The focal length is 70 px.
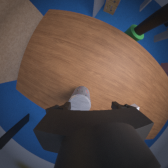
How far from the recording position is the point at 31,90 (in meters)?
0.330

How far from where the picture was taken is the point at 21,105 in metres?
1.380

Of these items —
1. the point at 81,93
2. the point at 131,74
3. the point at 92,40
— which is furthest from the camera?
the point at 131,74

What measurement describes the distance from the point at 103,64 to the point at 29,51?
37.3 cm

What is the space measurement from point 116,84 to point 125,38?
0.231 metres

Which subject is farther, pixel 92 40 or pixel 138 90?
pixel 138 90

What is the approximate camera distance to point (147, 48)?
1068 millimetres

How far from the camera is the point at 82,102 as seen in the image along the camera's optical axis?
7.92 inches

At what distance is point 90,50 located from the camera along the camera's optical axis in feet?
0.953

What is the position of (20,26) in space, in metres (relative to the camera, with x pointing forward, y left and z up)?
(0.237, 0.382, 0.354)

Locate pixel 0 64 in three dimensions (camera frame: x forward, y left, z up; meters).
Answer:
(0.233, 0.496, 0.117)

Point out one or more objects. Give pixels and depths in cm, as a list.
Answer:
- can [80,99]: 20.0 cm

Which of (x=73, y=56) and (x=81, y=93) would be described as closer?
(x=81, y=93)

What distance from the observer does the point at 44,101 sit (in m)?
0.338

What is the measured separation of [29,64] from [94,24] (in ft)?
1.224

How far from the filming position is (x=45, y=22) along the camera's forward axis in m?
0.264

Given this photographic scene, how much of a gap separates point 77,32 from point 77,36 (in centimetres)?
2.3

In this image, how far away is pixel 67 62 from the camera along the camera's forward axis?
0.302 metres
